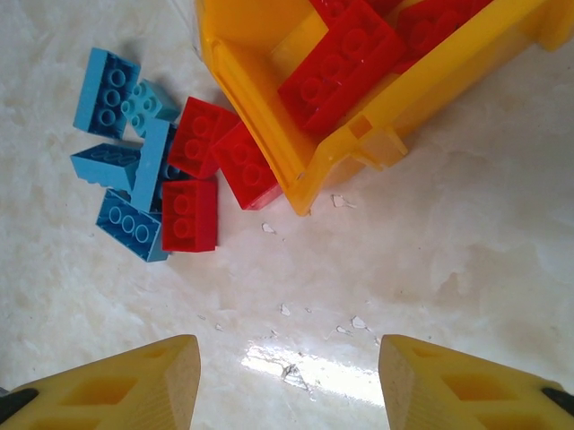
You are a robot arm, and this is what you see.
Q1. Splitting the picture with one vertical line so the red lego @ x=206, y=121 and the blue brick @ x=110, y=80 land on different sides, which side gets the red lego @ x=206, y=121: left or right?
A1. right

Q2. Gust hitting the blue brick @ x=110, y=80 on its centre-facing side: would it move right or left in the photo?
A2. left

